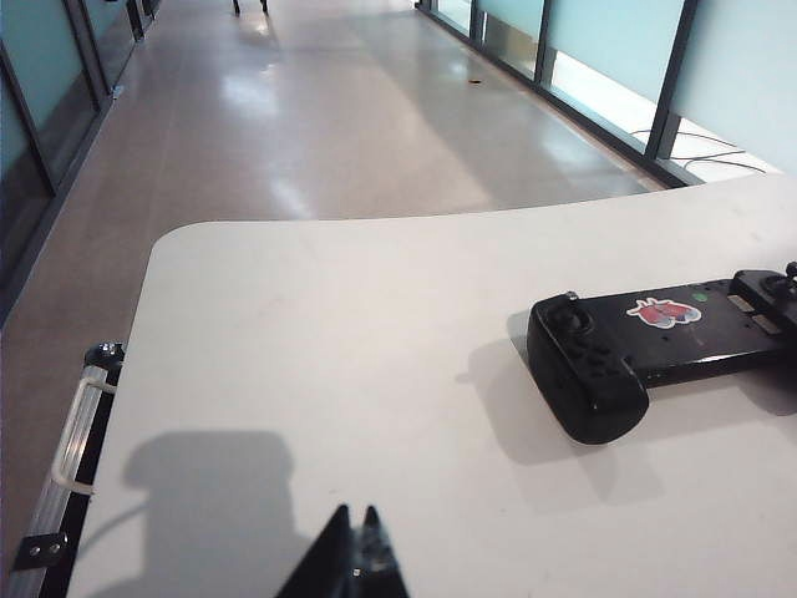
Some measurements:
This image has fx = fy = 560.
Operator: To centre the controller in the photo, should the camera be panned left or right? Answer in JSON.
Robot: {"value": "right"}
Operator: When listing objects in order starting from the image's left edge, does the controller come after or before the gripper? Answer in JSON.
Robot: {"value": "after"}
